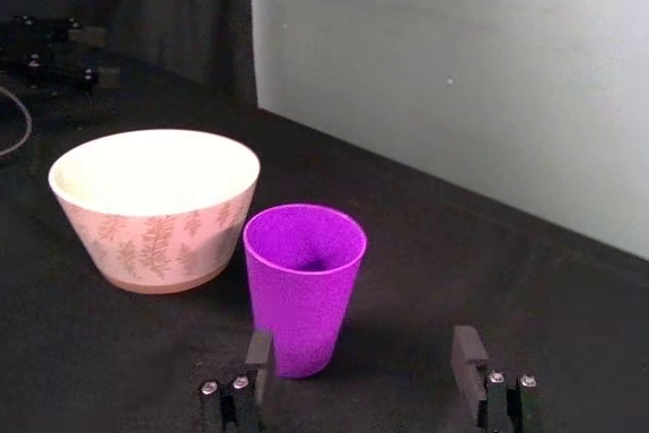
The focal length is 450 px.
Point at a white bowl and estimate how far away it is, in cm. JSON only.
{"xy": [155, 201], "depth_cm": 36.1}
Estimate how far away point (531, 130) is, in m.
0.71
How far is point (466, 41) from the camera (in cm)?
72.9
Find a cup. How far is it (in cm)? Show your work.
Pixel: (305, 249)
Opposite edges: (300, 204), (321, 370)
Apparent size = √((321 − 300)² + (370 − 204)²) = 167 px
Physical size ≈ 9.7 cm
Distance from the camera = focal length × physical size ÷ apparent size = 450 × 9.7 ÷ 167 = 26.1 cm
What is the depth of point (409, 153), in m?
0.86
